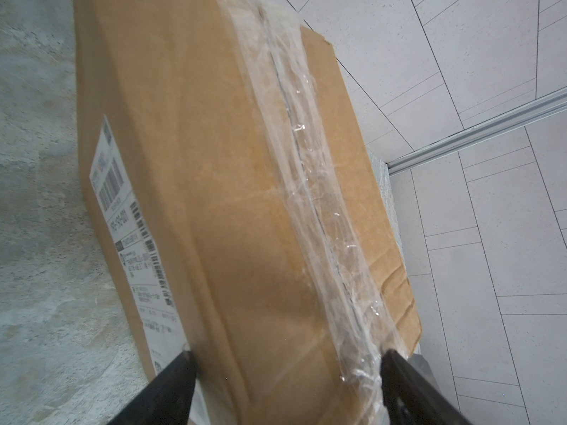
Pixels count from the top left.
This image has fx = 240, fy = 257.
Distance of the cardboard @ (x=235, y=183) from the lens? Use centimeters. 8.2
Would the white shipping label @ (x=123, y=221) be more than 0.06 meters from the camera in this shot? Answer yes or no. Yes.
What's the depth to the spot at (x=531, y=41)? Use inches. 16.3
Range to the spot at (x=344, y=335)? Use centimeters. 9.1
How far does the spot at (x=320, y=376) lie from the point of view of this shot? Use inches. 3.2
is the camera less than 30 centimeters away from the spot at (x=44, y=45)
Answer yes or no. Yes.
